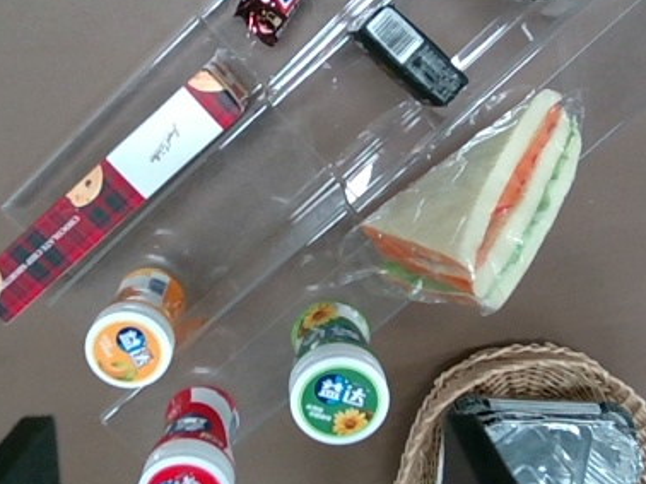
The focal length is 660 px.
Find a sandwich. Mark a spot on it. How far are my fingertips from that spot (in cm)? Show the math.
Where the fingertips would meet: at (256, 420), depth ≈ 15.5 cm
Sandwich: at (458, 236), depth ≈ 31.8 cm
Ahead = object depth - fingertip depth = 31.8 - 15.5 = 16.3 cm
Right of the fingertips ≈ 8.7 cm
Down from the fingertips ≈ -3.3 cm
Distance = √(ahead² + right² + down²) = √(16.3² + 8.7² + (-3.3)²) = 18.8 cm
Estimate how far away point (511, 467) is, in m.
0.577
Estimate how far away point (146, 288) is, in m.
0.460
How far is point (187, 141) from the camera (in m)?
0.446
